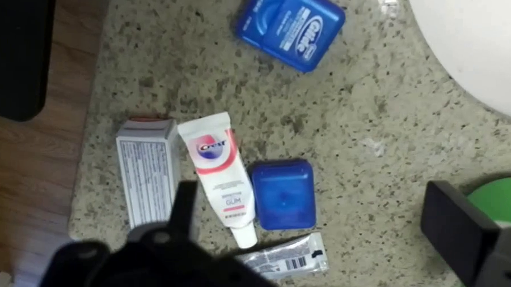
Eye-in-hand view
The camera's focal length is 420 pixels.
<question>Estimate the true distance between the blue box seen at column 285, row 196 and the white tube seen at column 221, row 179. (in centimeters) Round it.</question>
<answer>5</answer>
<question>Give your best guess for how wide the white tube is. (in centimeters) Round it.</question>
<answer>3</answer>
<question>How far from the camera would you say the white tube is in centimeters? Round it.</question>
<answer>29</answer>
<question>Find which of the blue box and the blue case lies farther from the camera.</question>
<answer>blue box</answer>
